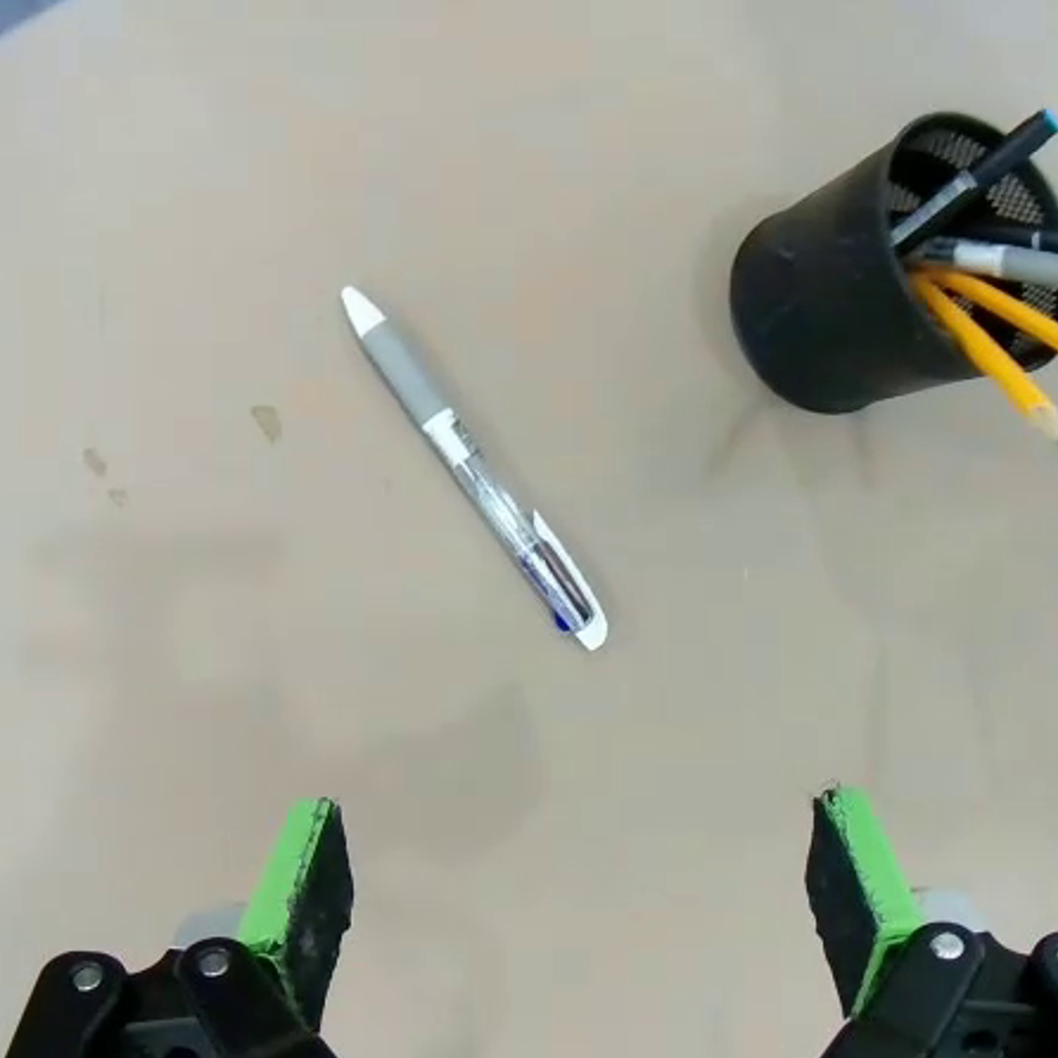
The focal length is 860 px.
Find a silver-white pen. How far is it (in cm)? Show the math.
Location: (475, 470)
Opposite edges: (349, 288), (601, 644)
Apparent size = sqrt((601 - 349)**2 + (644 - 288)**2) = 436 px
Actual size ~ 14.4 cm
Distance = focal length * actual size / apparent size = 860 * 14.4 / 436 = 28.4 cm
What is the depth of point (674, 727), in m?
0.302
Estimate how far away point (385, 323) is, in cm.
26.3
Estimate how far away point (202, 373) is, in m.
0.258
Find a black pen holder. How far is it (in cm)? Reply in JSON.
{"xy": [838, 271], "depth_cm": 23.6}
